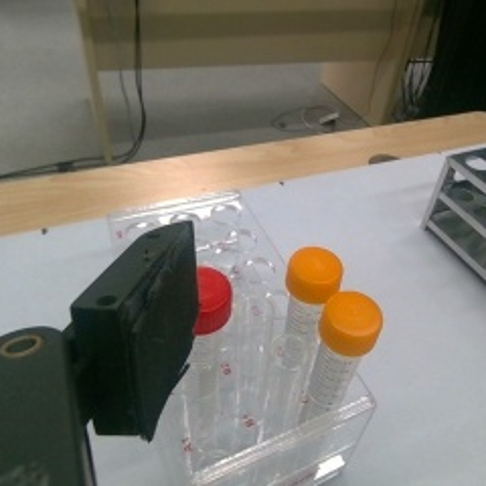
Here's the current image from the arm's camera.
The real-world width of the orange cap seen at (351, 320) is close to 2.0 centimetres.
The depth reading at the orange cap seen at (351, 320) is 14.7 centimetres.
